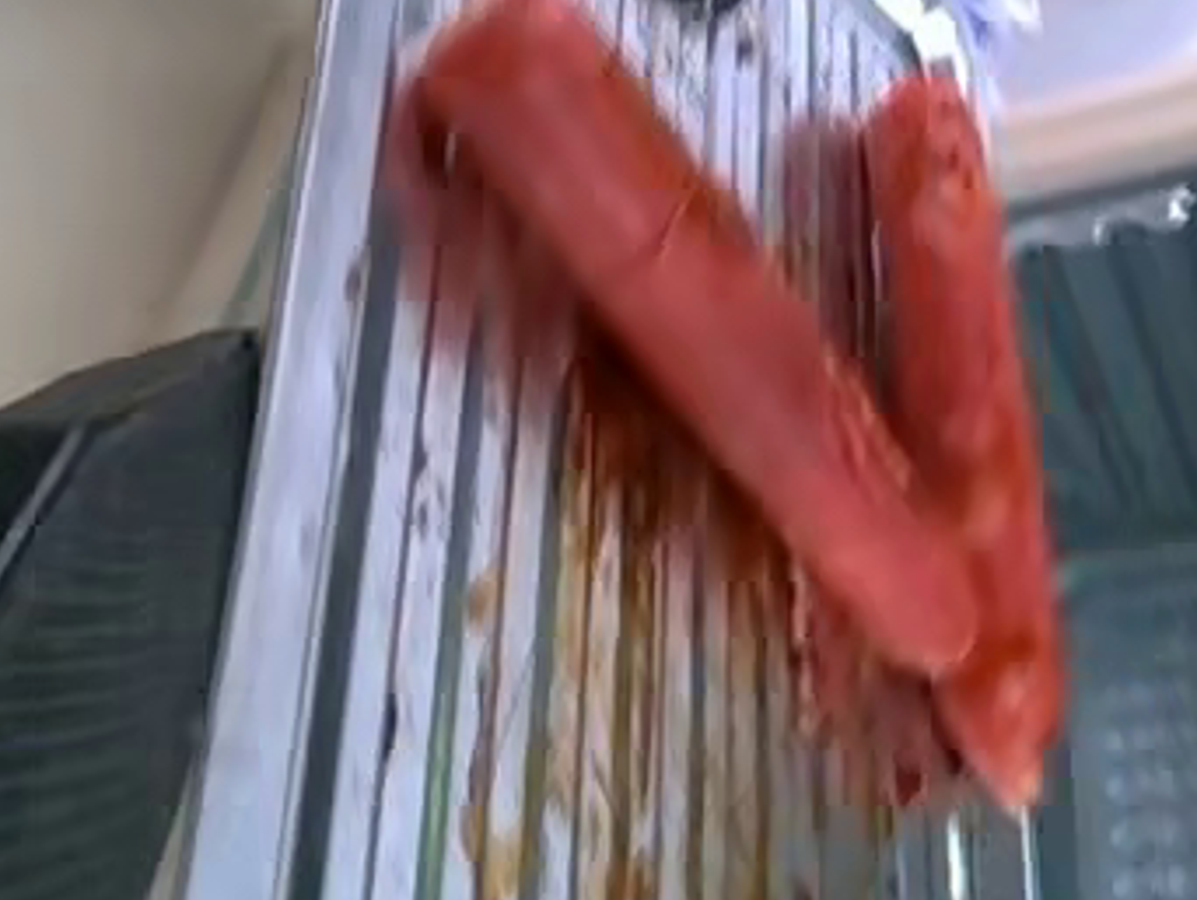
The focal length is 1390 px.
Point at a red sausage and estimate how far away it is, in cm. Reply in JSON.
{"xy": [523, 85], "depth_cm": 11.4}
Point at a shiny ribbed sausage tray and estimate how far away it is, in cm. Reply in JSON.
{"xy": [523, 831], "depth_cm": 11.6}
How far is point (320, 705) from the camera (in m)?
0.09
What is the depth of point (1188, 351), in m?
0.41
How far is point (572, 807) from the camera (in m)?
0.12
